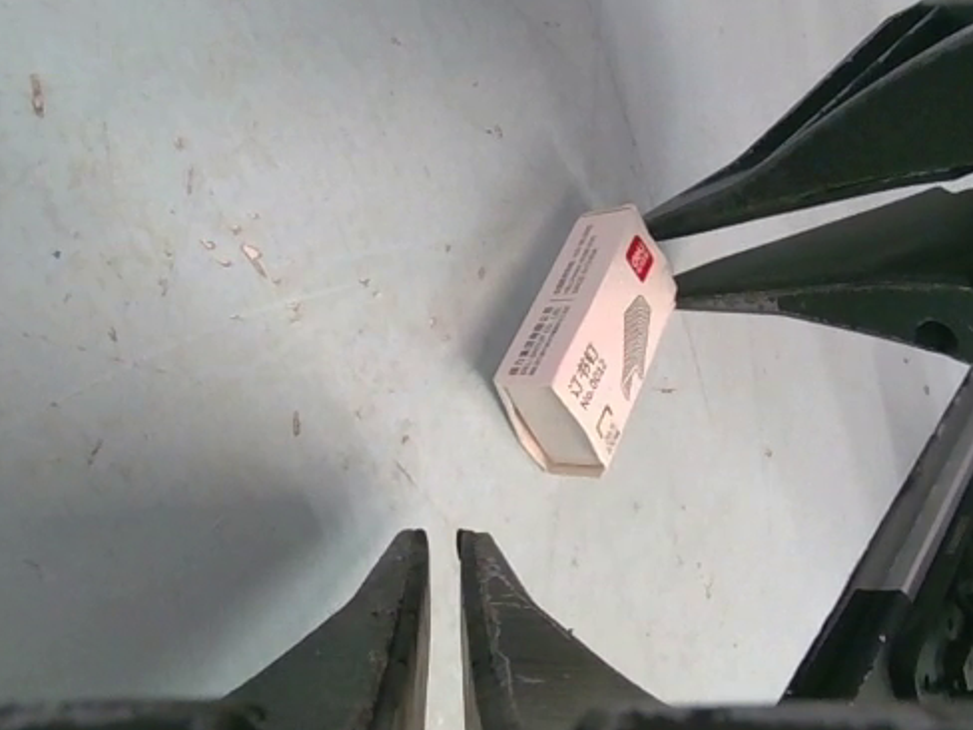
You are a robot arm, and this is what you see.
How far to go forward till I'm level with the cardboard box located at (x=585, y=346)? Round it. Answer in a sentence. -> The axial distance from the jaws to the cardboard box is 5 centimetres.
lateral offset of the cardboard box from the gripper fingers? Round it. Answer in a sentence. -> Taken left-right from the claw, the cardboard box is located 3 centimetres to the right.
